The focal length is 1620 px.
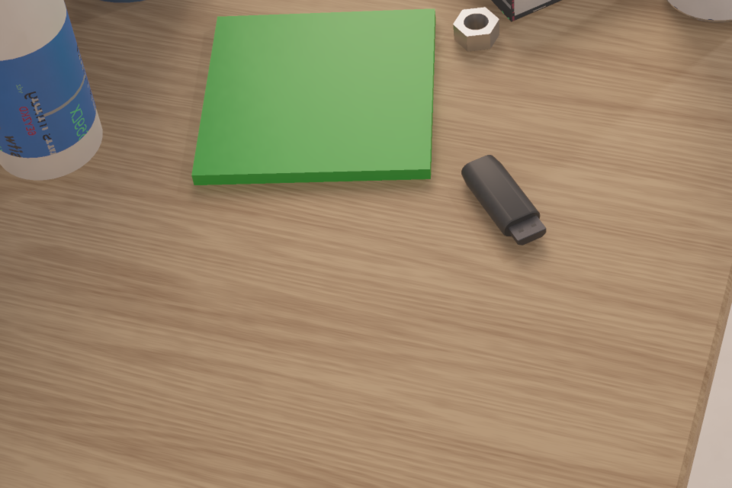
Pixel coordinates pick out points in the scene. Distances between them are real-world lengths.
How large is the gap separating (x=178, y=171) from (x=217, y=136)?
0.02 m

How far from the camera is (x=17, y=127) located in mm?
722

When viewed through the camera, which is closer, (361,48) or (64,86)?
(64,86)

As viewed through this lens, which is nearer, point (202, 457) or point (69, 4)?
point (202, 457)

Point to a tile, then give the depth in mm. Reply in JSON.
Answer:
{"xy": [319, 98], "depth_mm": 758}

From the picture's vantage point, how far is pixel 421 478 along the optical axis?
2.046 ft

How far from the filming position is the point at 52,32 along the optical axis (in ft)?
2.28

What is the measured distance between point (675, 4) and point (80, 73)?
0.934ft

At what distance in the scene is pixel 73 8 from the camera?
2.714 feet

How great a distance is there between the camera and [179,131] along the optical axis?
0.76 metres

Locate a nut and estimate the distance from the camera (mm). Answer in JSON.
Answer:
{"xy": [473, 22], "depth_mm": 786}

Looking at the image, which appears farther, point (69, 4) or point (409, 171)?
point (69, 4)

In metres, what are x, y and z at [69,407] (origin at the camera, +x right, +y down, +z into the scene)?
(-0.121, 0.067, 0.661)

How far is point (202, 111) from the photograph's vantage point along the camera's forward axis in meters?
0.76

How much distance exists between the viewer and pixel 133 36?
808 millimetres

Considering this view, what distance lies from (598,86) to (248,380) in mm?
224

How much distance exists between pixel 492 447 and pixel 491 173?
0.14 meters

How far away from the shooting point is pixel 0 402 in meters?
0.67

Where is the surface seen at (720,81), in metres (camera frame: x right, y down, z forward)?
(0.164, -0.075, 0.750)
